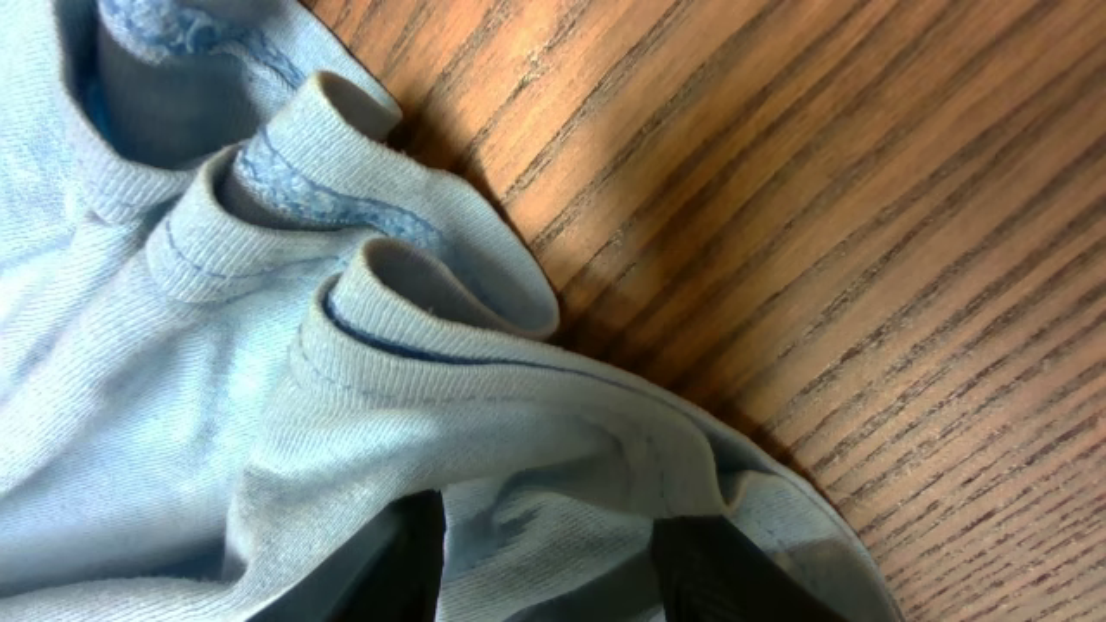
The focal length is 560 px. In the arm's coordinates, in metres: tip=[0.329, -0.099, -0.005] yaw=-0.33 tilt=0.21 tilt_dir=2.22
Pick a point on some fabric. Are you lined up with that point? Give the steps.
Fabric: pixel (279, 301)
Spot straight below the gripper: (546, 514)
Gap right in the image ~ -0.043 m
Gap up in the image ~ 0.036 m
Image right, in the arm's axes = (cos(yaw), sin(yaw)) = (cos(-0.33), sin(-0.33)) = (0.946, -0.324)
Image up, in the arm's axes = (-sin(yaw), cos(yaw)) = (0.324, 0.946)
Move = gap right * image right + gap up * image up = -0.043 * (0.946, -0.324) + 0.036 * (0.324, 0.946) = (-0.029, 0.048) m
New position = tip + move = (0.329, -0.099) + (-0.029, 0.048) = (0.300, -0.051) m
Length of the move = sqrt((-0.029)**2 + 0.048**2) = 0.056 m
Lined up (within 0.02 m)? 0.056 >= 0.02, so no
